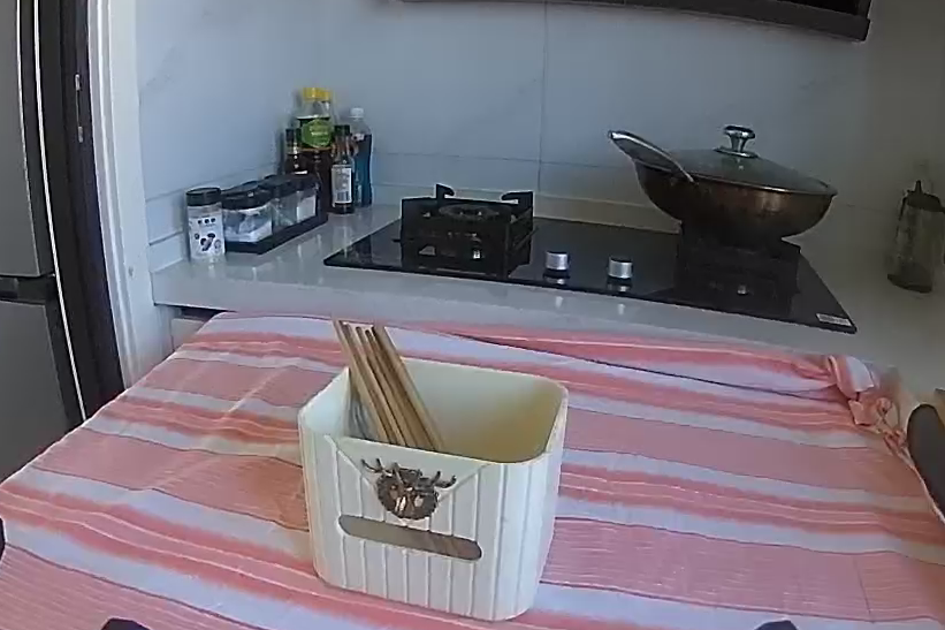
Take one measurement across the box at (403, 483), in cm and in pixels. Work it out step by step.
Physical size ≈ 16.2 cm
Edge pixels: (303, 471), (555, 502)
Apparent size = √((555 − 303)² + (502 − 471)²) = 254 px
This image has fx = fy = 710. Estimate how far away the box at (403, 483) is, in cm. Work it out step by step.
Depth = focal length × physical size / apparent size = 710 × 16.2 / 254 = 45.3 cm
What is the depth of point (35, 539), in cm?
51.0
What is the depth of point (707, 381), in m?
0.780
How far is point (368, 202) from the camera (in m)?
1.412
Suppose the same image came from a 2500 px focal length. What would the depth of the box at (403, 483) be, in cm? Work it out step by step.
Depth = focal length × physical size / apparent size = 2500 × 16.2 / 254 = 159.4 cm
